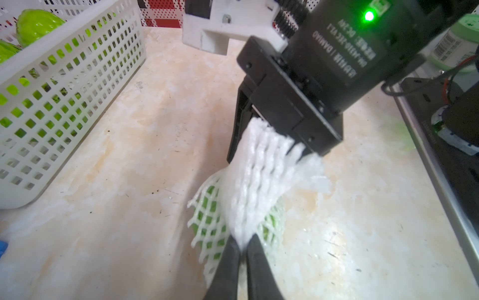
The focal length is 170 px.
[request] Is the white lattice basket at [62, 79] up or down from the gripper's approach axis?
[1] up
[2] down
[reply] [1]
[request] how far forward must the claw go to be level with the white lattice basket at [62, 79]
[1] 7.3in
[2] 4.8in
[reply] [2]
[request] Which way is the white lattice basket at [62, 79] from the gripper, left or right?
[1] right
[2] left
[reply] [2]
